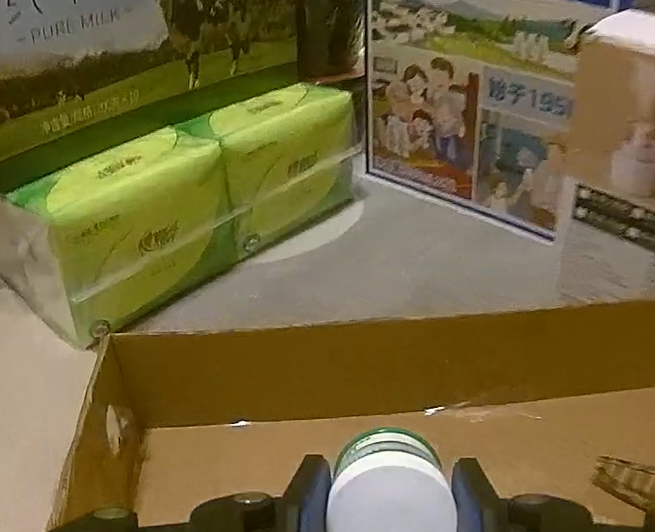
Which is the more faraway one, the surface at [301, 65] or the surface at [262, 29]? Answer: Of the surface at [301, 65] and the surface at [262, 29], the camera is farther from the surface at [301, 65].
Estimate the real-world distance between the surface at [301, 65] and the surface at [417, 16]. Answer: The surface at [301, 65] and the surface at [417, 16] are 12.2 centimeters apart.
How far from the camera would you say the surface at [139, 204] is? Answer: The distance between the lens and the surface at [139, 204] is 37.5 centimeters.
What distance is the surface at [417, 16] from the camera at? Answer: Along the camera's viewing axis, the surface at [417, 16] is 47.2 centimeters out.
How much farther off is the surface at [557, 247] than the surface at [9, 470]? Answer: Measured from the camera, the surface at [557, 247] sits behind the surface at [9, 470] by 8.1 centimeters.
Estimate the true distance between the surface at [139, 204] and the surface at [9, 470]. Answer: Measured point to point, the surface at [139, 204] and the surface at [9, 470] are 17.3 centimeters apart.
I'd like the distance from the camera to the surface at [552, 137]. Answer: The depth at the surface at [552, 137] is 43.6 centimeters.
